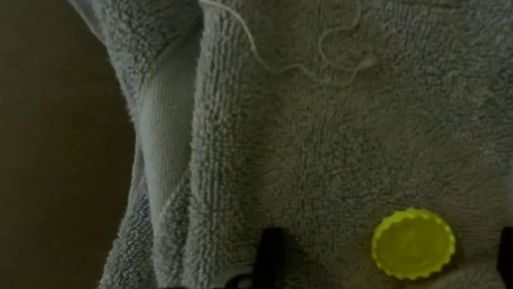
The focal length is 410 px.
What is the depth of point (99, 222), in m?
0.203
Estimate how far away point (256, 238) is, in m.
0.153
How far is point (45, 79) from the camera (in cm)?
19.7
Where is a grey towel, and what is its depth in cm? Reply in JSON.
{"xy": [499, 129], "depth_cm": 14.4}
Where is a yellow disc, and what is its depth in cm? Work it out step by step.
Position in the image: (412, 241)
Edge pixels: (374, 261), (449, 227)
Size in the image = sqrt((449 - 374)**2 + (261 - 227)**2) = 82 px
Real size ~ 3.0 cm
Depth = focal length * real size / size in the image = 410 * 3.0 / 82 = 15.0 cm
